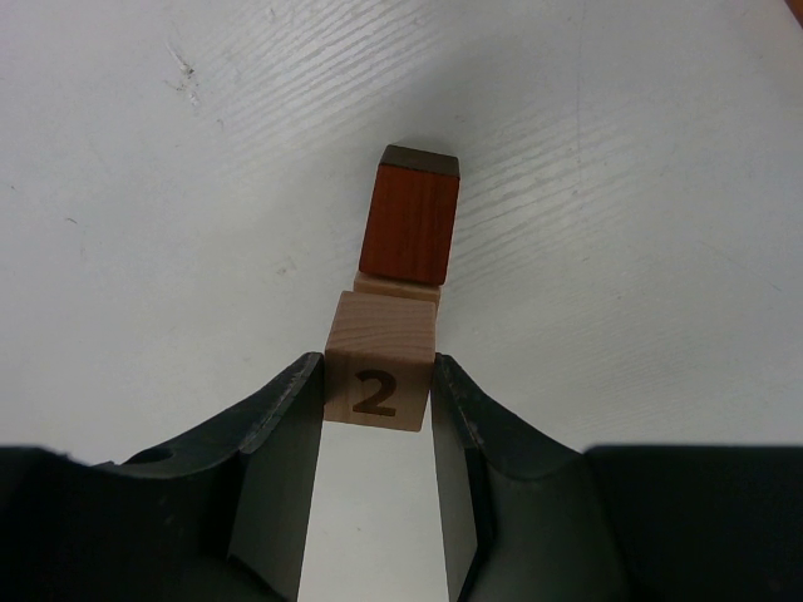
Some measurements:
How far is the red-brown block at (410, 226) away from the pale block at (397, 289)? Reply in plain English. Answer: The real-world distance between the red-brown block at (410, 226) and the pale block at (397, 289) is approximately 2.2 cm.
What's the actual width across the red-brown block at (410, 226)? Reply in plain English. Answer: The real width of the red-brown block at (410, 226) is roughly 2.9 cm.
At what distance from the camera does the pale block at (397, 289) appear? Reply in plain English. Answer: The depth of the pale block at (397, 289) is 16.4 cm.
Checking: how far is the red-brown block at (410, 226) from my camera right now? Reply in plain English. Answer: Measured from the camera, the red-brown block at (410, 226) is 16.7 cm away.
